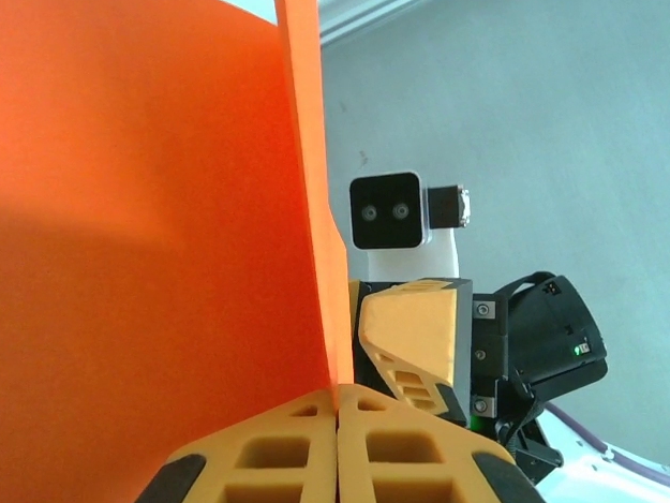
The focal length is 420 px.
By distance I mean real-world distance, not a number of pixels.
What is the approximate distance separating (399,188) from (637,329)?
615mm

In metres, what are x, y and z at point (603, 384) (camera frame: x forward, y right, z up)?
(0.661, 0.420, -0.208)

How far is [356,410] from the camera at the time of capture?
7.9 cm

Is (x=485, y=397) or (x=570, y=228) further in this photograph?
(x=570, y=228)

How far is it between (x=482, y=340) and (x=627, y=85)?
0.647 meters

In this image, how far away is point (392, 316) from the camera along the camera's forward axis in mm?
142

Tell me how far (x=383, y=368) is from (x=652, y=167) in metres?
0.687

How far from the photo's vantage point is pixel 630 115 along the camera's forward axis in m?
0.639

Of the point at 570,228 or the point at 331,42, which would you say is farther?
the point at 331,42

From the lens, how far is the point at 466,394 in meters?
0.160

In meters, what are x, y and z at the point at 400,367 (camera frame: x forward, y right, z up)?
(0.142, 0.022, -0.039)

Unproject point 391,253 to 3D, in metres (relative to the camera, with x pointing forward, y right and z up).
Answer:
(0.234, 0.031, -0.001)

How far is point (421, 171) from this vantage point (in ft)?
2.415

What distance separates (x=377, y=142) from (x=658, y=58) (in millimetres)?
432

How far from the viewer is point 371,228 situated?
0.234 m

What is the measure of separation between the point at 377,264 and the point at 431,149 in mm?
545

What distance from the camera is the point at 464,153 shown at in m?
0.717

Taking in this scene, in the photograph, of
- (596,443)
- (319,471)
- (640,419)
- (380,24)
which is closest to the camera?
(319,471)

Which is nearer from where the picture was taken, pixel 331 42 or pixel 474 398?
pixel 474 398

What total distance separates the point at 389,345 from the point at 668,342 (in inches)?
27.15

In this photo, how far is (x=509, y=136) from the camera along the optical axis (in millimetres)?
696

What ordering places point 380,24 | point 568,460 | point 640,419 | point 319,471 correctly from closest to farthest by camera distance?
point 319,471 < point 568,460 < point 640,419 < point 380,24

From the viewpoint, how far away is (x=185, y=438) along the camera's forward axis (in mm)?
150
